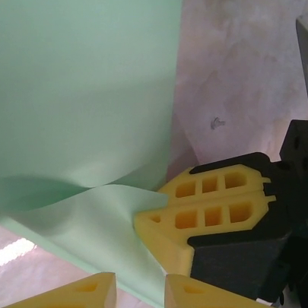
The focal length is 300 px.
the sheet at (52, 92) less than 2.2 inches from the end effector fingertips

No

